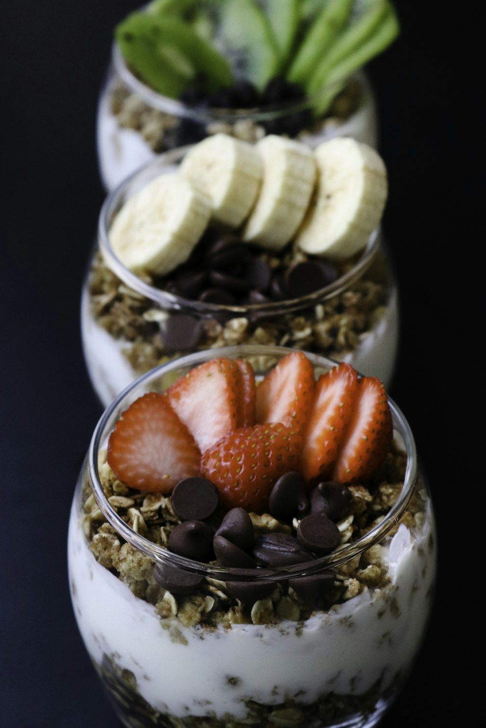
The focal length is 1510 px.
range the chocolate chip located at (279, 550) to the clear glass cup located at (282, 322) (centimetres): 8
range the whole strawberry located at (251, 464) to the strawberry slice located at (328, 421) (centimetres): 2
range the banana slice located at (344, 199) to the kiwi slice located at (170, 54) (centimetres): 12
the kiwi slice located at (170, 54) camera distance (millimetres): 497
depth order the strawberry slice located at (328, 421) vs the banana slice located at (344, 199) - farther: banana slice
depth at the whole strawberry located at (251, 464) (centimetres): 32
